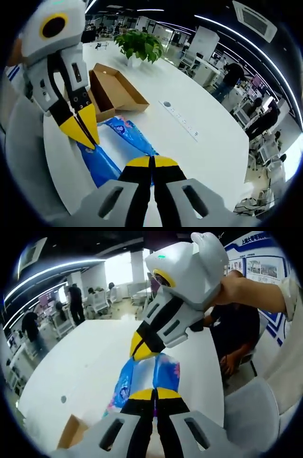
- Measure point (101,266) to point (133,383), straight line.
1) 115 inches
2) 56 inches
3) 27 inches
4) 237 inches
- 4
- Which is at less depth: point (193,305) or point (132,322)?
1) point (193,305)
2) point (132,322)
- 1
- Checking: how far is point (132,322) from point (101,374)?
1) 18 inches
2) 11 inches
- 1
